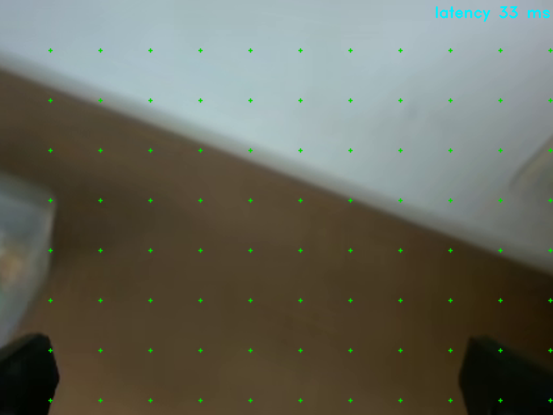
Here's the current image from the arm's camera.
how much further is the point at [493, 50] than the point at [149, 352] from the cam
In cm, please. 7.5
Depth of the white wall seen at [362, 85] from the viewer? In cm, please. 59.3
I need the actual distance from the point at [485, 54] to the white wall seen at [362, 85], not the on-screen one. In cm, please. 15.3
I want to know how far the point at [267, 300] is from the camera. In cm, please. 53.9
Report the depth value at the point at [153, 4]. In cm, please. 56.6
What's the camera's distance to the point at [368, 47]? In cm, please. 55.5
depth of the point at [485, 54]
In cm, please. 53.4
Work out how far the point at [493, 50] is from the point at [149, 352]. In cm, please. 53.9
